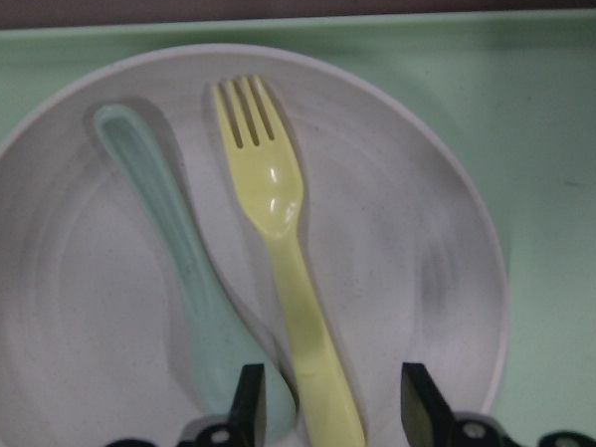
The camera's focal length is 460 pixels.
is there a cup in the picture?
no, there's no cup
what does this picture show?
a yellow fork and a pale green spoon lie on a round, light-colored plate on a green surface, with dark gripper fingers at the bottom edge.
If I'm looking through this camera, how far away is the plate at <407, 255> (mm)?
roughly 184mm
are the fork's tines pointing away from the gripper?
yes, the tines are at the far end, pointing away from the gripper.
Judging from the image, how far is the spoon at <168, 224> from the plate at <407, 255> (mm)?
roughly 94mm
